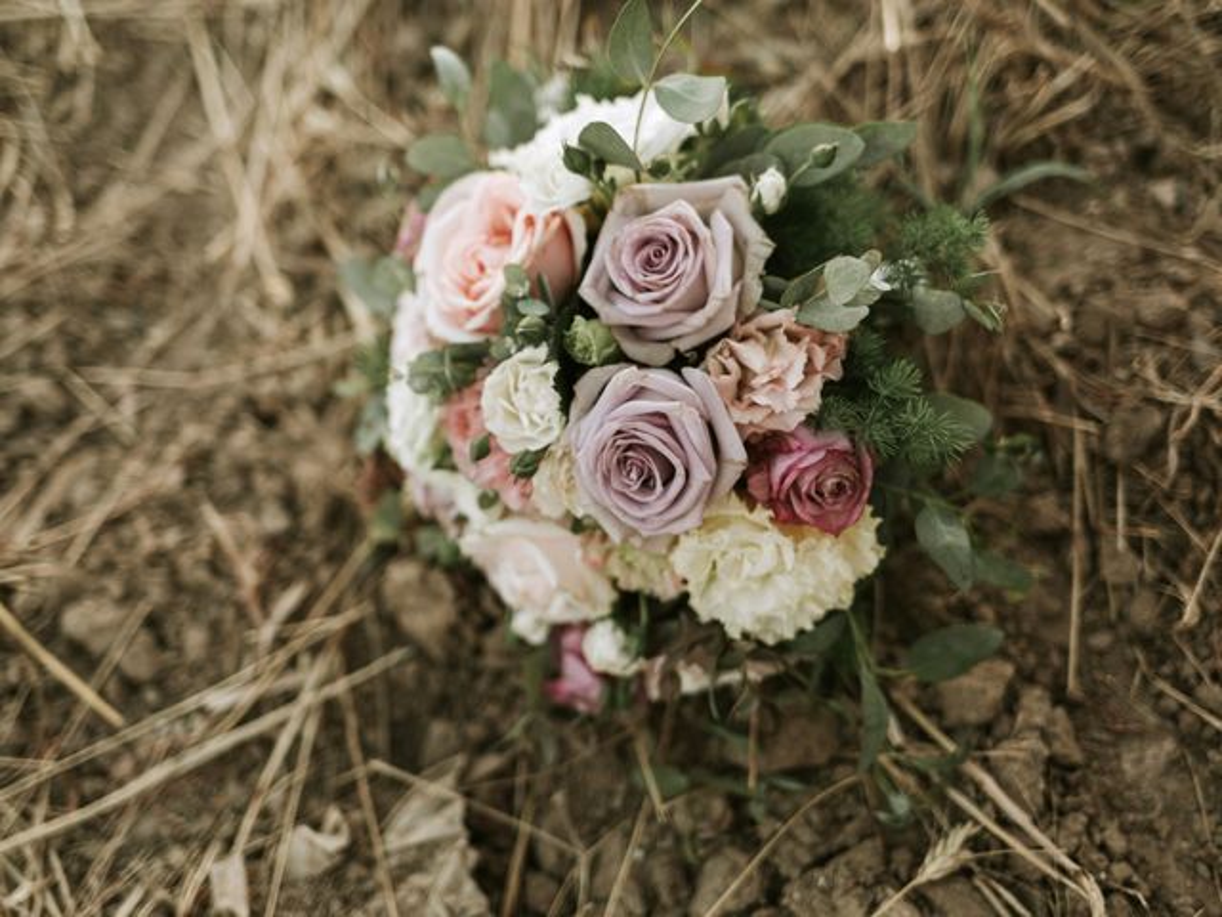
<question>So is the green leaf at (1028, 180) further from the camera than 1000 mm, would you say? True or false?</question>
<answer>False</answer>
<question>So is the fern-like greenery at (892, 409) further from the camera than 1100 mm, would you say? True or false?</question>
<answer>False</answer>
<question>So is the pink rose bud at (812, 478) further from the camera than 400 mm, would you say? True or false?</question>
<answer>True</answer>
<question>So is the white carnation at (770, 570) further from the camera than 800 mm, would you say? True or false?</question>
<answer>False</answer>
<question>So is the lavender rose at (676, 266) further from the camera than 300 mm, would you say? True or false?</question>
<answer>True</answer>
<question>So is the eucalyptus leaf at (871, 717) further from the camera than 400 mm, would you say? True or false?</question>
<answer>True</answer>
